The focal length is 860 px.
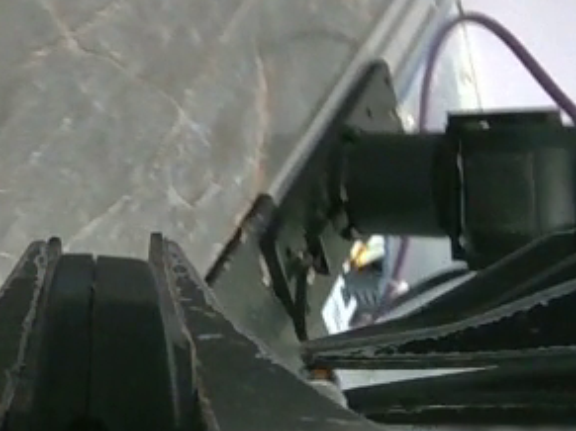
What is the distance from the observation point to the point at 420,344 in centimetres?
19.9

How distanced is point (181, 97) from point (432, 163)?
16.4 cm

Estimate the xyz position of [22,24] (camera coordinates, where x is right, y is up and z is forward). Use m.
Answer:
(-0.094, 0.068, 0.290)

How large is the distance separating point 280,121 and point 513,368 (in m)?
0.305

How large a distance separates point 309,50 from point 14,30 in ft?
0.815

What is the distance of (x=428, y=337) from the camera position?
19.8cm

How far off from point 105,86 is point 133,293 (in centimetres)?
24.9

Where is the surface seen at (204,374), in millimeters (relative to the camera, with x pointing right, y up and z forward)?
(-9, -16, 89)

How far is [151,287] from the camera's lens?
0.103 meters

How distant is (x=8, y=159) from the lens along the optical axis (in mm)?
287

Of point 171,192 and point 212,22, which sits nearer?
point 171,192

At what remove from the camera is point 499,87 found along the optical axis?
81.8cm

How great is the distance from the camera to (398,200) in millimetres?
497

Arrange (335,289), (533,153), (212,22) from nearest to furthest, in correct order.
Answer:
(212,22)
(533,153)
(335,289)

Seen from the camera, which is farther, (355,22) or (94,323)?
(355,22)

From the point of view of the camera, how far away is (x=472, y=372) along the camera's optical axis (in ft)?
0.642

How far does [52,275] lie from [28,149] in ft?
0.644

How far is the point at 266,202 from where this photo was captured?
0.460 metres

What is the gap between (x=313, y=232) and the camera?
0.491 metres

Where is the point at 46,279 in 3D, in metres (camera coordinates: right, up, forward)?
(-0.033, -0.009, 0.115)

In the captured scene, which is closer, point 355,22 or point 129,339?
point 129,339

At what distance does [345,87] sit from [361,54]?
3.9cm

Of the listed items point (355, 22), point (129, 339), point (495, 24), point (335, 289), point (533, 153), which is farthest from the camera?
point (495, 24)
